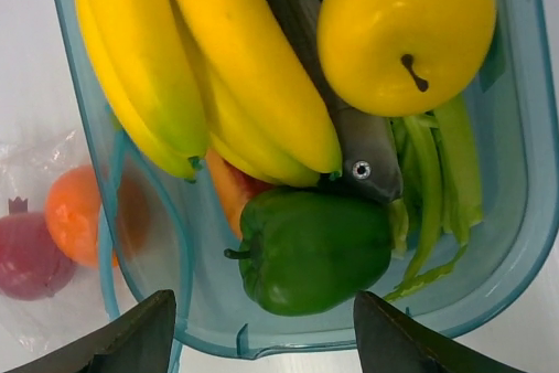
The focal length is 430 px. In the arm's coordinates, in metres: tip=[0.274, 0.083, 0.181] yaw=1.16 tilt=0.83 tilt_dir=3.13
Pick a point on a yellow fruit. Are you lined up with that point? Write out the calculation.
Yellow fruit: pixel (406, 41)
Where the gripper would land if lowered vertically: (333, 259)
Gap right in the picture ≈ 0.038 m
Gap up in the picture ≈ 0.101 m
Picture right, in the arm's axes = (cos(yaw), sin(yaw)) = (cos(1.16), sin(1.16)) = (0.399, 0.917)
Picture up, in the arm's axes = (-sin(yaw), cos(yaw)) = (-0.917, 0.399)
Move = gap right · picture right + gap up · picture up = 0.038 · (0.399, 0.917) + 0.101 · (-0.917, 0.399) = (-0.077, 0.075) m
New position = tip + move = (0.274, 0.083) + (-0.077, 0.075) = (0.197, 0.158) m
Distance to move = √((-0.077)² + 0.075²) = 0.107 m
Lined up (within 0.02 m)? 0.107 ≥ 0.02, so no
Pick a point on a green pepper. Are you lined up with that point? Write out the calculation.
Green pepper: pixel (319, 245)
Where the gripper would land if lowered vertically: (333, 259)
Gap right in the picture ≈ -0.008 m
Gap up in the picture ≈ 0.008 m
Picture right, in the arm's axes = (cos(yaw), sin(yaw)) = (cos(1.16), sin(1.16)) = (0.399, 0.917)
Picture up, in the arm's axes = (-sin(yaw), cos(yaw)) = (-0.917, 0.399)
Move = gap right · picture right + gap up · picture up = -0.008 · (0.399, 0.917) + 0.008 · (-0.917, 0.399) = (-0.011, -0.004) m
New position = tip + move = (0.274, 0.083) + (-0.011, -0.004) = (0.263, 0.079) m
Distance to move = √((-0.011)² + (-0.004)²) = 0.012 m
Lined up (within 0.02 m)? 0.012 < 0.02, so yes
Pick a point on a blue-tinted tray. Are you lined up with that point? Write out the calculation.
Blue-tinted tray: pixel (527, 240)
Where the gripper would land if lowered vertically: (333, 259)
Gap right in the picture ≈ 0.091 m
Gap up in the picture ≈ 0.014 m
Picture right, in the arm's axes = (cos(yaw), sin(yaw)) = (cos(1.16), sin(1.16)) = (0.399, 0.917)
Picture up, in the arm's axes = (-sin(yaw), cos(yaw)) = (-0.917, 0.399)
Move = gap right · picture right + gap up · picture up = 0.091 · (0.399, 0.917) + 0.014 · (-0.917, 0.399) = (0.023, 0.089) m
New position = tip + move = (0.274, 0.083) + (0.023, 0.089) = (0.297, 0.172) m
Distance to move = √(0.023² + 0.089²) = 0.092 m
Lined up (within 0.02 m)? 0.092 ≥ 0.02, so no
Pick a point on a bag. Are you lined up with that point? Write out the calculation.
Bag: pixel (10, 162)
Where the gripper would land if lowered vertically: (333, 259)
Gap right in the picture ≈ -0.341 m
Gap up in the picture ≈ 0.067 m
Picture right, in the arm's axes = (cos(yaw), sin(yaw)) = (cos(1.16), sin(1.16)) = (0.399, 0.917)
Picture up, in the arm's axes = (-sin(yaw), cos(yaw)) = (-0.917, 0.399)
Move = gap right · picture right + gap up · picture up = -0.341 · (0.399, 0.917) + 0.067 · (-0.917, 0.399) = (-0.197, -0.286) m
New position = tip + move = (0.274, 0.083) + (-0.197, -0.286) = (0.077, -0.203) m
Distance to move = √((-0.197)² + (-0.286)²) = 0.347 m
Lined up (within 0.02 m)? 0.347 ≥ 0.02, so no
